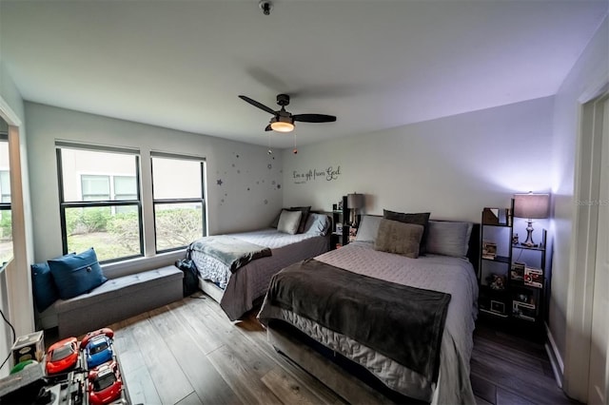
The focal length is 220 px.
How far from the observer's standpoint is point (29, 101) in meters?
2.26

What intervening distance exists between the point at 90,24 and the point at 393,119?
9.53 ft

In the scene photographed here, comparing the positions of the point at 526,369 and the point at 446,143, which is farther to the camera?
the point at 446,143

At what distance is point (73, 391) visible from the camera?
104 cm

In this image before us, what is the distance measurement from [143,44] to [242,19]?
0.73 m

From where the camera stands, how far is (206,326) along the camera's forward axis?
233cm

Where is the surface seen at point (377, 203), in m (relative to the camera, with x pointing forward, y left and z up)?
(3.51, -1.16, -0.02)

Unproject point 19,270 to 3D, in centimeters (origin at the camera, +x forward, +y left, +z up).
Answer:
(185, 239, -57)

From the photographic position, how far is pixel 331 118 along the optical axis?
219cm

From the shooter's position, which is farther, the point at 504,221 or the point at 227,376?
the point at 504,221

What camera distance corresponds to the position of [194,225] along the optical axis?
3.66 metres

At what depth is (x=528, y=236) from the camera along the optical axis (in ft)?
7.47

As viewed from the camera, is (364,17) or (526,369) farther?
(526,369)

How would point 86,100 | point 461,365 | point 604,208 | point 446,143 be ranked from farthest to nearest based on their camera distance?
point 446,143 → point 86,100 → point 604,208 → point 461,365

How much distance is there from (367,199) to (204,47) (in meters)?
2.91

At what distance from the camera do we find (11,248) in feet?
5.27

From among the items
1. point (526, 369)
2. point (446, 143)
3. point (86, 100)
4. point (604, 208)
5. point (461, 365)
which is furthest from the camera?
point (446, 143)

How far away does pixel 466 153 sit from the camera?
2721 mm

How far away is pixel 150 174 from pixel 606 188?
439cm

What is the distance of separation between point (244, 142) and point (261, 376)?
11.6 feet

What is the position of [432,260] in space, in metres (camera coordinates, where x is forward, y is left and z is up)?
(2.33, -1.36, -0.61)

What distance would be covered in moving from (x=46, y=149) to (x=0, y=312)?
6.04ft

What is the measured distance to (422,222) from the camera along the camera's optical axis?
2641 millimetres
